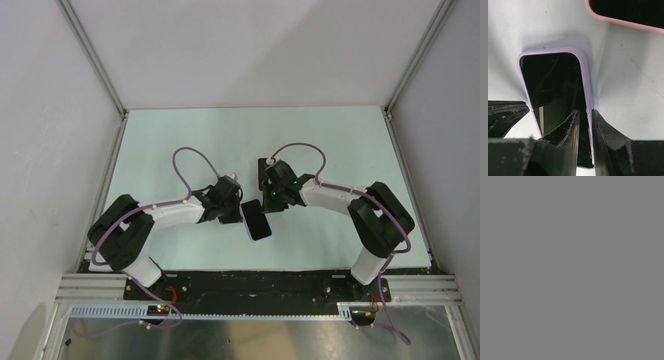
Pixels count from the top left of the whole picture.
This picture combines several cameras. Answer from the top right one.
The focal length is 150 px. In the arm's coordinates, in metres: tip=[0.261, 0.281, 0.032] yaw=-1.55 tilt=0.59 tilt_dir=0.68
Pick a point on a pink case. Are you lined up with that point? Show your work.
Pink case: pixel (643, 25)
Spot straight below the gripper: (587, 105)
Offset right in the image: about 0.045 m
Offset up in the image: about 0.075 m
Image right, in the arm's axes = (cos(yaw), sin(yaw)) = (cos(-1.55), sin(-1.55)) = (0.021, -1.000)
Image up, in the arm's axes = (-sin(yaw), cos(yaw)) = (1.000, 0.021)
Move = offset right * image right + offset up * image up = 0.045 * (0.021, -1.000) + 0.075 * (1.000, 0.021) = (0.076, -0.043) m
Target = tip + move = (0.261, 0.281) + (0.076, -0.043) = (0.337, 0.238) m
Distance to move = sqrt(0.076^2 + (-0.043)^2) = 0.087 m
Lined up (within 0.02 m)? 0.087 >= 0.02, so no
